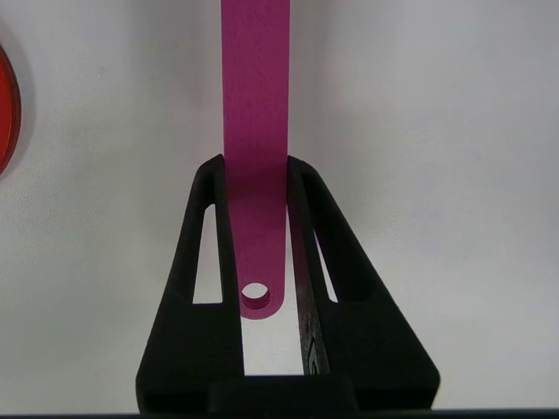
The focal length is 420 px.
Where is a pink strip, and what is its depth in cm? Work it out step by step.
Position in the image: (248, 114)
Edge pixels: (224, 138), (287, 138)
Apparent size = 287 - 224 = 63 px
Actual size: about 1.7 cm
Distance = focal length * actual size / apparent size = 420 * 1.7 / 63 = 11.3 cm
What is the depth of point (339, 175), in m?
0.151
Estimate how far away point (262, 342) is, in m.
0.166
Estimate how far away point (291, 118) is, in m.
0.145
